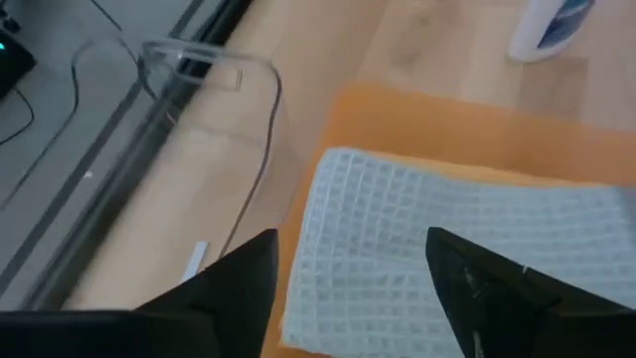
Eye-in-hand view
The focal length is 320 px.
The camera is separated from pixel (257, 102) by 318 mm.
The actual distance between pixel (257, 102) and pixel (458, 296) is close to 275 mm.
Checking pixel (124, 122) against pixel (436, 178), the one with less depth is pixel (436, 178).
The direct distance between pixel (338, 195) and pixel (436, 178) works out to 53 mm.
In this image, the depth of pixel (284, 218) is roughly 267 mm.
